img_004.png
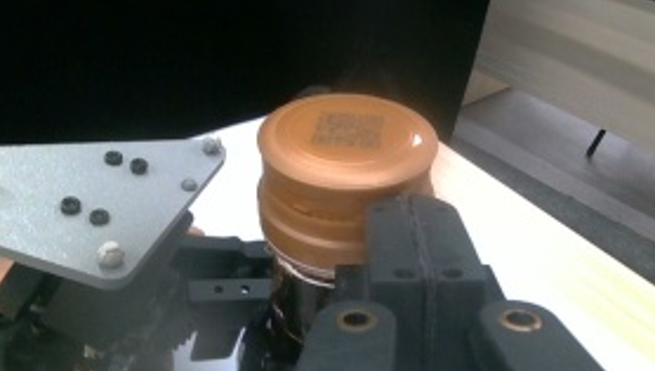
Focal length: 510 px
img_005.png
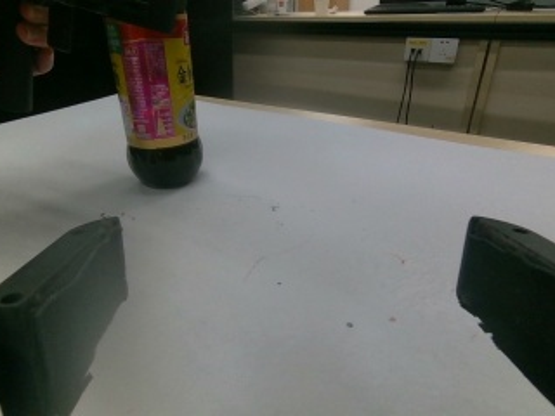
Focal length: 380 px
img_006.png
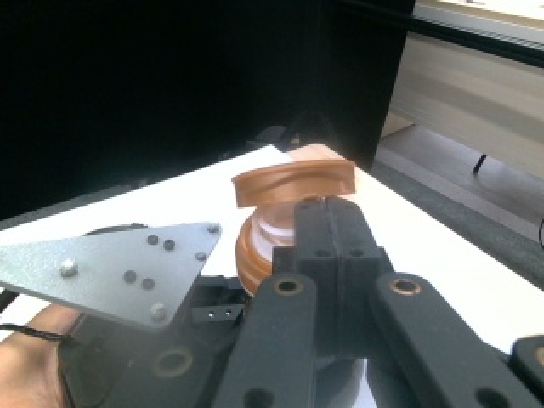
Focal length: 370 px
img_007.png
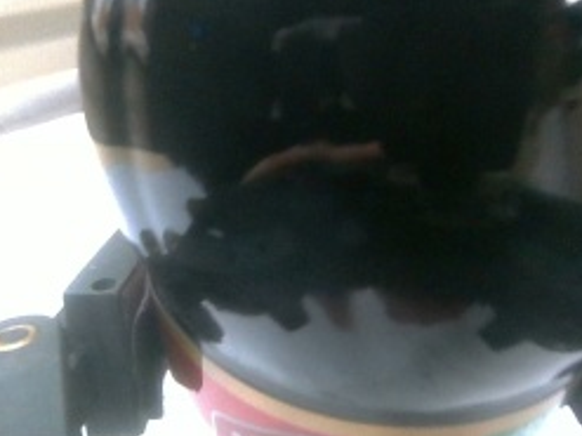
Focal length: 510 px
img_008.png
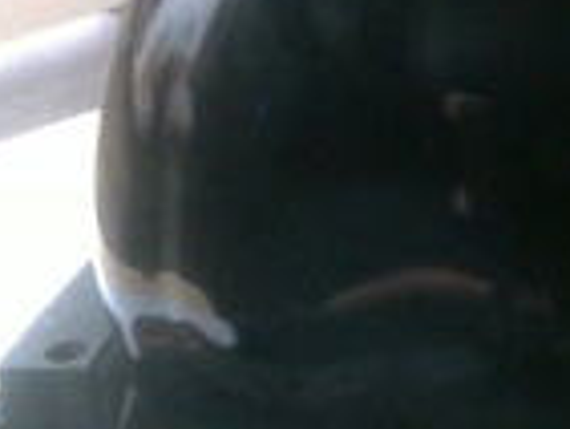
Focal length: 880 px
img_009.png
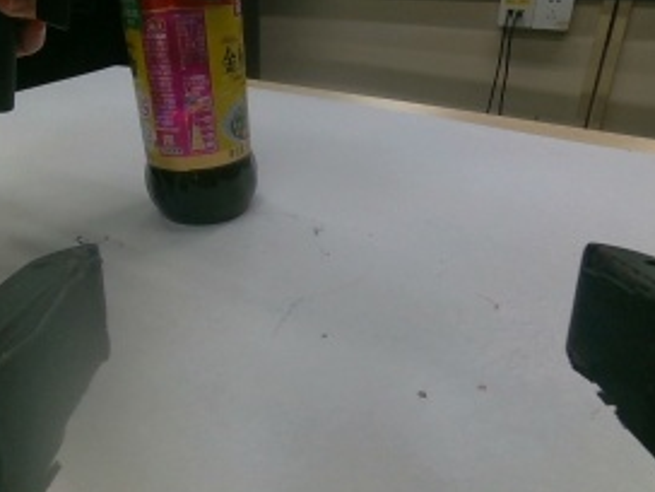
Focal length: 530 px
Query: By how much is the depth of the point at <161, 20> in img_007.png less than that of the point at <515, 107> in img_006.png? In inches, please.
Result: 46.8 inches.
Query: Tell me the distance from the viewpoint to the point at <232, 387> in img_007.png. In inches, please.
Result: Approximately 2.9 inches.
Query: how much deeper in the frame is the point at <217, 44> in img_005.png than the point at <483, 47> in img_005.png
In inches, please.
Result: Approximately 9.0 inches.
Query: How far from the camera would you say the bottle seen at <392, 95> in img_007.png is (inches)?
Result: Approximately 1.8 inches.
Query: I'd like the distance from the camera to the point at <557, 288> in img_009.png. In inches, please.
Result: Approximately 9.6 inches.
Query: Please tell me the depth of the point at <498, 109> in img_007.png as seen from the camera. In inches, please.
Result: Approximately 1.8 inches.
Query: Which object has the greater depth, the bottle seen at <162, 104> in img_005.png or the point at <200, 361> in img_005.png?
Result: The bottle seen at <162, 104> in img_005.png.
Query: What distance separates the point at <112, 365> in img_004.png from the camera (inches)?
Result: Approximately 5.4 inches.
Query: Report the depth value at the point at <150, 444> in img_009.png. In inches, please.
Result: Approximately 6.6 inches.
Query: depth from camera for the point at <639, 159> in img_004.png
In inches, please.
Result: Approximately 68.4 inches.
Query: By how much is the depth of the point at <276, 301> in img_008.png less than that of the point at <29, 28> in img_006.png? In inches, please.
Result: 29.0 inches.
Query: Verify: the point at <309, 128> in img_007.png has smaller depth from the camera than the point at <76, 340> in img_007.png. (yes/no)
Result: Yes.
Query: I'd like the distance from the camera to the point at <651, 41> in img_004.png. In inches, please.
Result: Approximately 48.7 inches.
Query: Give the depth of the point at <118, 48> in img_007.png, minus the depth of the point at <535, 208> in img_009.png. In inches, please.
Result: -10.2 inches.
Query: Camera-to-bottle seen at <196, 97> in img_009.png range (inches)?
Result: Approximately 10.0 inches.
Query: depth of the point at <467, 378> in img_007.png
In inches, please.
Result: Approximately 2.5 inches.
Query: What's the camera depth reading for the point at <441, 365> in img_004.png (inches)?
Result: Approximately 3.1 inches.
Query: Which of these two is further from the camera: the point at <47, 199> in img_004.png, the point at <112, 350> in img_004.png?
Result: The point at <112, 350> in img_004.png.
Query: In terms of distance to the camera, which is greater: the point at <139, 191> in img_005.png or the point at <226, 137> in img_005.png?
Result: The point at <226, 137> in img_005.png.
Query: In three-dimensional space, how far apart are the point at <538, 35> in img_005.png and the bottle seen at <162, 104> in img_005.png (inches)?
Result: Approximately 54.7 inches.
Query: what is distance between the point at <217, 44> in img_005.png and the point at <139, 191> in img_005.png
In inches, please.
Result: Approximately 54.3 inches.
